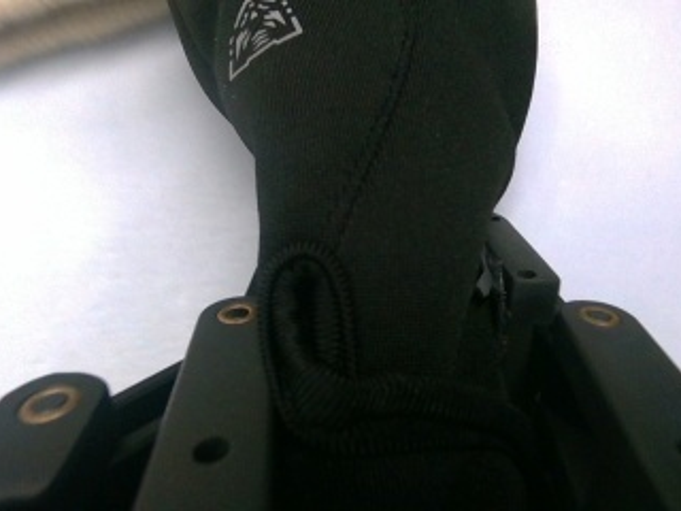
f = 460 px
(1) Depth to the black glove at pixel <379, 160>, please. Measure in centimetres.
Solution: It's roughly 7.0 centimetres from the lens.
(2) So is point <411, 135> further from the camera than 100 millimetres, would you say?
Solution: no
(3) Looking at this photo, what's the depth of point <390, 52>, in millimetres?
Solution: That's 73 millimetres.
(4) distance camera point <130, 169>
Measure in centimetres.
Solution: It's 13.4 centimetres away.
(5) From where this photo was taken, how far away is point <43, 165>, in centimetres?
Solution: Maybe 13.4 centimetres.
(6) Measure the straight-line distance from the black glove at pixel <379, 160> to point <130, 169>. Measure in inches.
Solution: My estimate is 3.6 inches.
